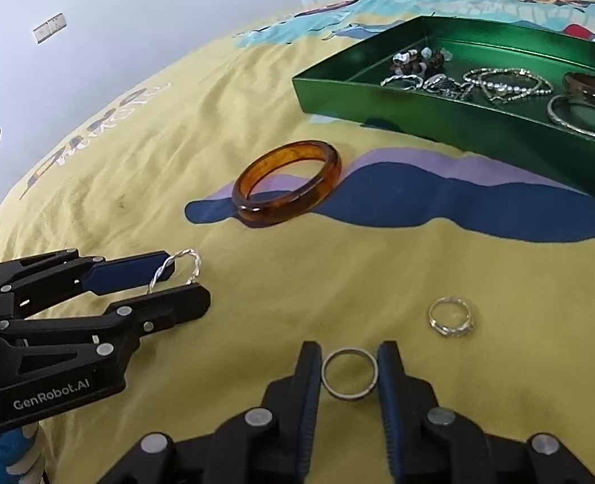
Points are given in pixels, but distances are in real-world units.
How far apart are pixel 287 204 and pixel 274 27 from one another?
0.724 metres

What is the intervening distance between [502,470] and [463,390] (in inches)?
2.09

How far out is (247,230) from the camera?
211 millimetres

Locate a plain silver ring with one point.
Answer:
(349, 393)

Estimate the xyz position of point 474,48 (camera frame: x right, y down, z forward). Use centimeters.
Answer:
(18.7, -22.2, 30.7)

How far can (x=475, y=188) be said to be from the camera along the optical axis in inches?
6.57

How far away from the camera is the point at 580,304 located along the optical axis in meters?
0.104

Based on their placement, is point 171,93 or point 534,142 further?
point 171,93

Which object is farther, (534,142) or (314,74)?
(314,74)

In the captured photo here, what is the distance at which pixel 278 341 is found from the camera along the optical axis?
0.149 meters

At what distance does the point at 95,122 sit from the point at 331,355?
2.844ft

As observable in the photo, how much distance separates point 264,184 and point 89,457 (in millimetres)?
208

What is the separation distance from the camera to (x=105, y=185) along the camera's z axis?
358 millimetres

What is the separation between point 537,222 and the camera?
13.9 centimetres

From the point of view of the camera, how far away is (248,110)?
0.344 m

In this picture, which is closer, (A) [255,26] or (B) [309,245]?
(B) [309,245]

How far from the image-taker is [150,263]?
19.6 cm

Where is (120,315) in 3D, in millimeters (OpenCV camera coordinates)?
(-77, 30, 133)
